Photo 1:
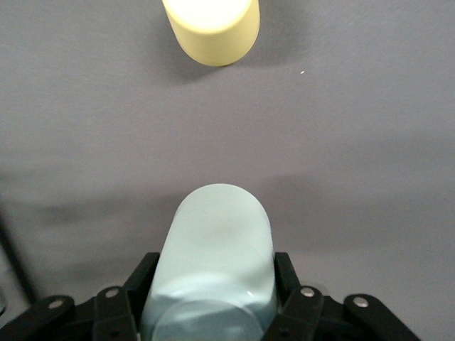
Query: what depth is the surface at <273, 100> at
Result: 256 mm.
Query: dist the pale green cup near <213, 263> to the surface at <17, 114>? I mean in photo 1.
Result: 256 mm.
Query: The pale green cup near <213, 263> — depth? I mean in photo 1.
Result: 116 mm.
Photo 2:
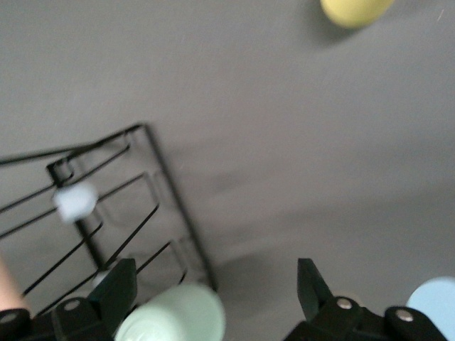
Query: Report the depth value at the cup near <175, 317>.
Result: 203 mm.
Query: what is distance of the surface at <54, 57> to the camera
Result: 309 mm.
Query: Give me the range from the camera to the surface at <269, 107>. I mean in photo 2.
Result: 307 mm.
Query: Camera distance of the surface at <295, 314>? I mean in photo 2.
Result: 351 mm.
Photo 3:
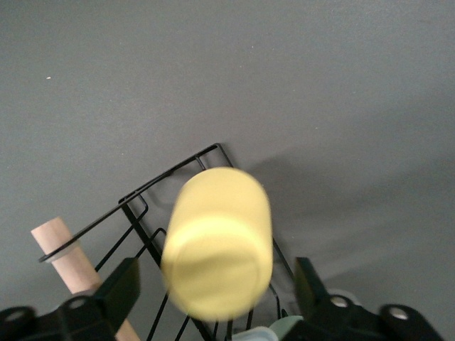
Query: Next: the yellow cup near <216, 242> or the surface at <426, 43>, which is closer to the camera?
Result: The yellow cup near <216, 242>.
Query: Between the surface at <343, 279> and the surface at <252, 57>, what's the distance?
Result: 263 mm.
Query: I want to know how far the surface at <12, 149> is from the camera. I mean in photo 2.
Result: 331 mm.
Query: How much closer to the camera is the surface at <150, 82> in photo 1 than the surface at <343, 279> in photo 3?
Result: 60 mm.
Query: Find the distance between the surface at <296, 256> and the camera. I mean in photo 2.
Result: 337 mm.
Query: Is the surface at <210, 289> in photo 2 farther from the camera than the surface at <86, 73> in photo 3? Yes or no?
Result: Yes.
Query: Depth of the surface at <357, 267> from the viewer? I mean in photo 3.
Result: 306 mm.
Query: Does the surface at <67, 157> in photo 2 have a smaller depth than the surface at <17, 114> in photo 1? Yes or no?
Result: No.
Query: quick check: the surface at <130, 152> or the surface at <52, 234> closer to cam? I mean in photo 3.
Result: The surface at <52, 234>.
